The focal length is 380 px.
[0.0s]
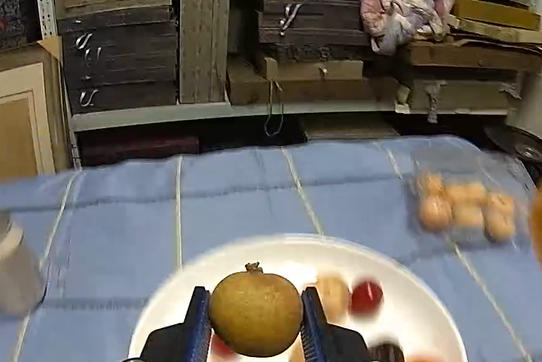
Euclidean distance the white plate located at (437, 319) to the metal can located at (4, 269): 38 centimetres.
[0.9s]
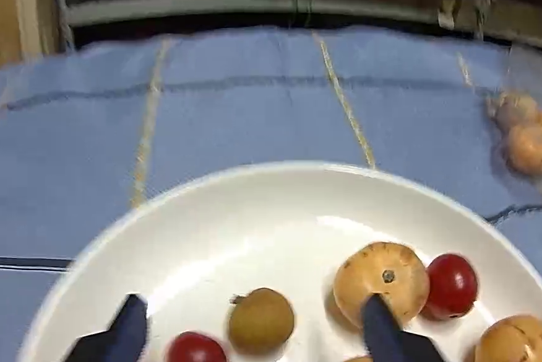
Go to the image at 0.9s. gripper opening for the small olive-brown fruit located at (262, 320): 3 centimetres.
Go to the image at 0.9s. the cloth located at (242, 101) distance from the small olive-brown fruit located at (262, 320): 19 centimetres.
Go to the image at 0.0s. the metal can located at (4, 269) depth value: 28 centimetres.
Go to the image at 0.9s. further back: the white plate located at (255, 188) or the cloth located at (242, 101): The cloth.
